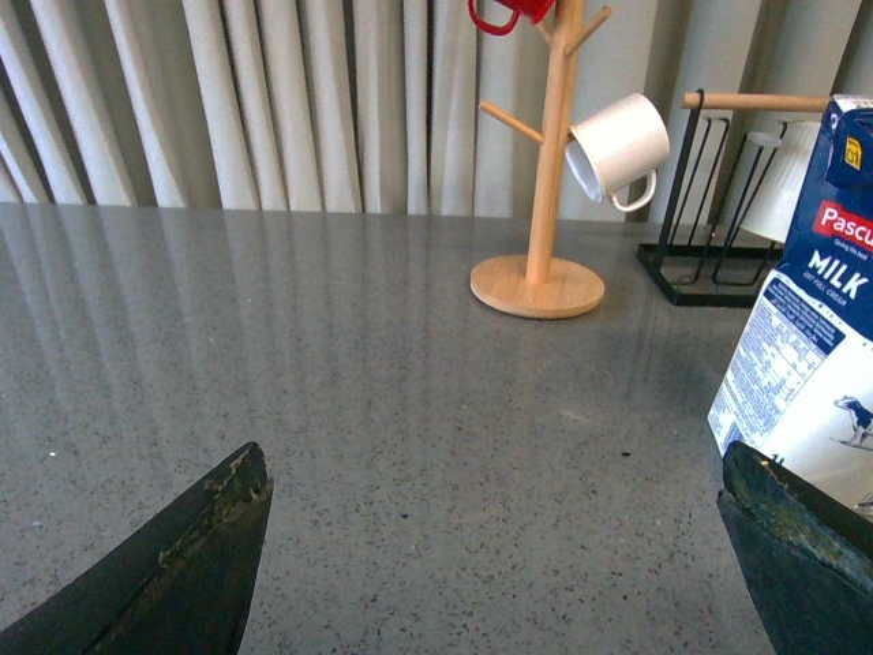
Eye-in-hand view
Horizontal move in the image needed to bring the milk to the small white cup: left.
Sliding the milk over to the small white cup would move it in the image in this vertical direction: up.
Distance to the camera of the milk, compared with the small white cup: closer.
